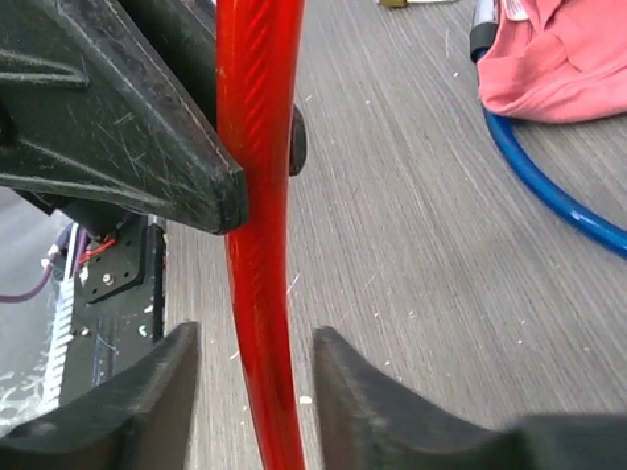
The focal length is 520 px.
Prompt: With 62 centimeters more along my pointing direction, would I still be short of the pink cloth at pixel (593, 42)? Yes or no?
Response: no

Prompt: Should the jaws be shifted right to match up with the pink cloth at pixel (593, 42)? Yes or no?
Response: yes

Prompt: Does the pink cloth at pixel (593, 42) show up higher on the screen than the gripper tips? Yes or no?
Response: yes

